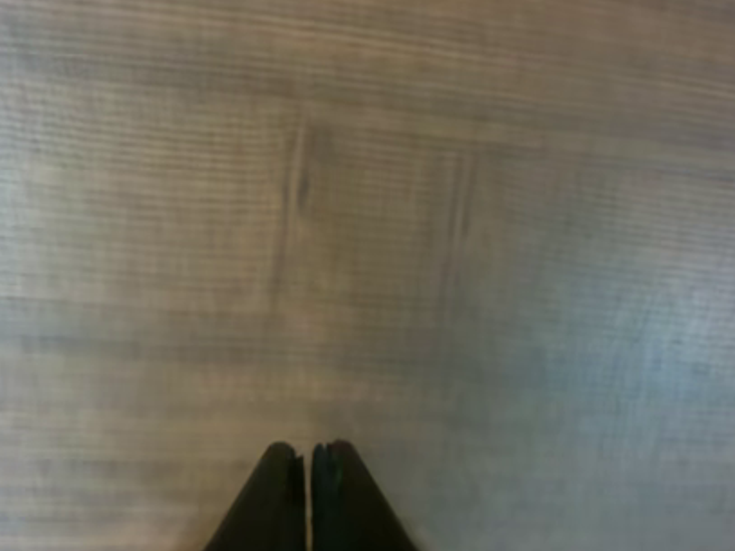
> Tell me if the spot at pixel [566, 407] is nearer to the camera than 2.4 inches. Write 1 for yes and 0 for no.
0
> The spot at pixel [199, 400] closer than the spot at pixel [687, 73]? Write 1 for yes and 0 for no.
1
> Depth of the spot at pixel [158, 257] from the viewer? [inches] No need to be exact. Just the number.
4
> Which is farther out, the spot at pixel [204, 107] or the spot at pixel [632, 232]?
spot at pixel [632, 232]
